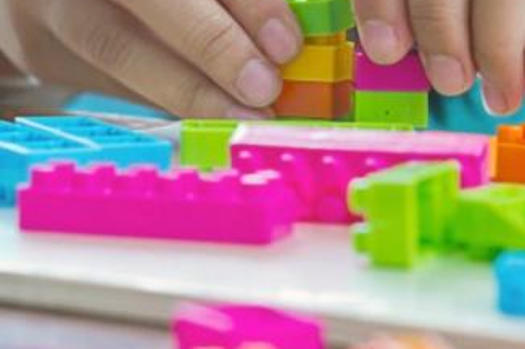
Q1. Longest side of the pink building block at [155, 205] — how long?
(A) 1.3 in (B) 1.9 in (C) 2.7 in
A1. B

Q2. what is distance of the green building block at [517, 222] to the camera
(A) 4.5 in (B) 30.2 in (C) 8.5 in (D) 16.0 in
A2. D

